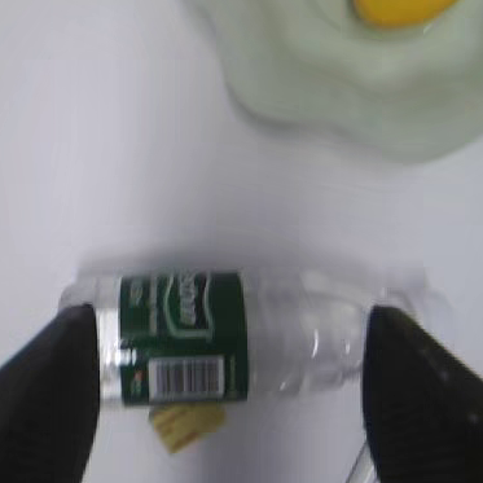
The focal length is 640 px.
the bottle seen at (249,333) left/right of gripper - right
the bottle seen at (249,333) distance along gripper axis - 0.13 meters
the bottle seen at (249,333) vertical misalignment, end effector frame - 0.08 meters down
